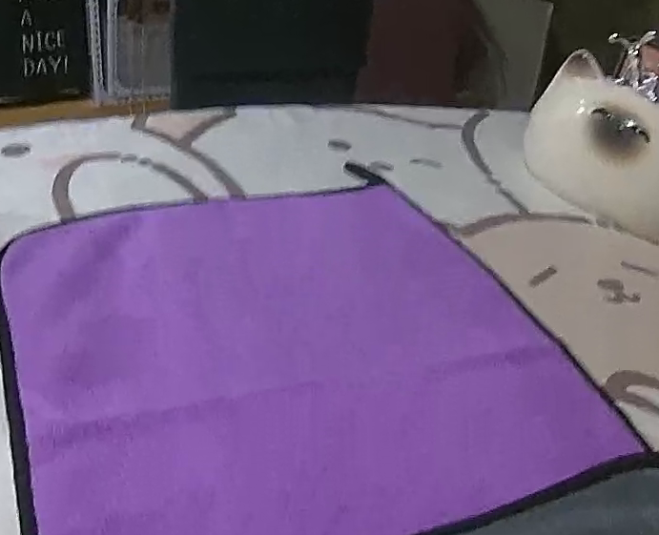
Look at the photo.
<question>How far back from the lens is the point at x=629, y=382?</question>
<answer>0.374 meters</answer>
<question>How much is the distance from the point at x=441, y=300 to the point at x=363, y=295?</question>
<answer>0.045 meters</answer>
<question>Give me the depth of the point at x=363, y=295.</question>
<answer>0.389 meters</answer>
<question>How far would I have to move to get from the point at x=216, y=287 to the point at x=629, y=382 in a straight line?</question>
<answer>0.235 meters</answer>
<question>What's the depth to the point at x=173, y=168?</question>
<answer>0.506 meters</answer>
<question>How far back from the lens is the point at x=441, y=300?</question>
<answer>0.398 meters</answer>
<question>Is it the case that the point at x=529, y=493 is closer to the camera than the point at x=216, y=287?</question>
<answer>Yes</answer>
